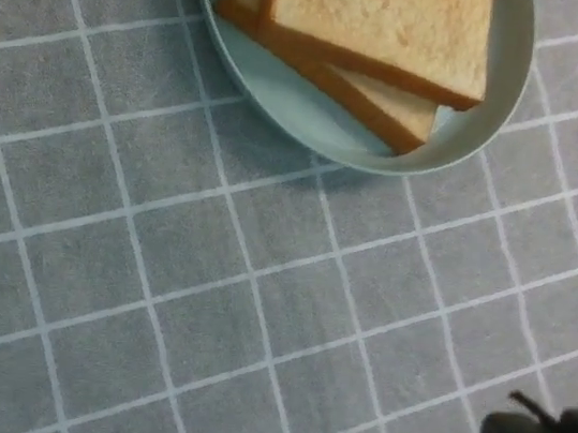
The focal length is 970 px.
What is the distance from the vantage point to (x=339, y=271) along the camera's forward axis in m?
0.456

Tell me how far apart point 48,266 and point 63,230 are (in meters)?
0.016

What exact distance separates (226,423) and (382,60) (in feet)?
0.575

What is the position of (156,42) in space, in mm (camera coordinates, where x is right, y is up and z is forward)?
(-58, 76, 421)

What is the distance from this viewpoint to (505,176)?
1.722 feet

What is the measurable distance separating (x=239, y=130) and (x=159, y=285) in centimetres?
8.3

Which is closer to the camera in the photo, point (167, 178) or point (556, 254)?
point (167, 178)

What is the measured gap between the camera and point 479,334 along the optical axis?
0.495 m

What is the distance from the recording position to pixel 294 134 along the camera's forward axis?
1.423ft

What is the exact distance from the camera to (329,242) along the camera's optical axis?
17.96 inches

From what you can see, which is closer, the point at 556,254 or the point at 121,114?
the point at 121,114

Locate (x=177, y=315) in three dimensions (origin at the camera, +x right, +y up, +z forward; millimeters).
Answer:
(-47, -42, 406)

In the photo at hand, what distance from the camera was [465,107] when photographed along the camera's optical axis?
1.551ft

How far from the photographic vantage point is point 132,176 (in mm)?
406

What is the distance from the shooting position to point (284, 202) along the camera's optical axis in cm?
44.6

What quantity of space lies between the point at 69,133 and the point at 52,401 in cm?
11.0

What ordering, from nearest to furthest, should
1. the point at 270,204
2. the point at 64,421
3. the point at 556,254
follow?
the point at 64,421
the point at 270,204
the point at 556,254

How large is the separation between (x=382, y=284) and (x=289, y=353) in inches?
2.49

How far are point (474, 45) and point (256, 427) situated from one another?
205mm

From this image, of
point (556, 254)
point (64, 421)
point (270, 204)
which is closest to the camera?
point (64, 421)

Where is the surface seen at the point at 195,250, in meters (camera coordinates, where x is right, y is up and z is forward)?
(-0.040, -0.015, 0.417)

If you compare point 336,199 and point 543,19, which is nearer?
point 336,199

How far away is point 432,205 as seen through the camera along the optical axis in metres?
0.494
